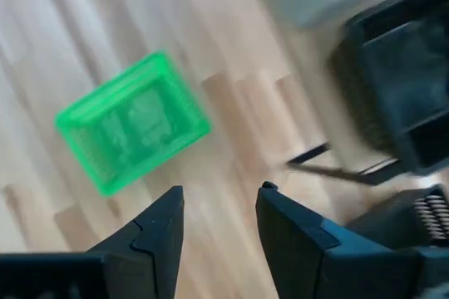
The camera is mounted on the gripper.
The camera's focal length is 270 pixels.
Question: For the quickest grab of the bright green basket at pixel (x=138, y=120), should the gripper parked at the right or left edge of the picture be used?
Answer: Left

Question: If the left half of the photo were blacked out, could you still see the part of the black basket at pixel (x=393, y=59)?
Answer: Yes

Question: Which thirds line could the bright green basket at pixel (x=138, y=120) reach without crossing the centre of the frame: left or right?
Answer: Left

